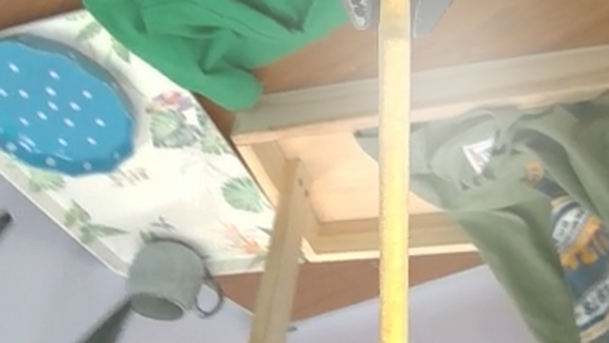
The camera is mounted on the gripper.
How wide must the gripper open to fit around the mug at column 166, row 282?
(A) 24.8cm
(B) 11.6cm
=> B
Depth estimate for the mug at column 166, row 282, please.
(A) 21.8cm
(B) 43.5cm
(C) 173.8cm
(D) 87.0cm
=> D
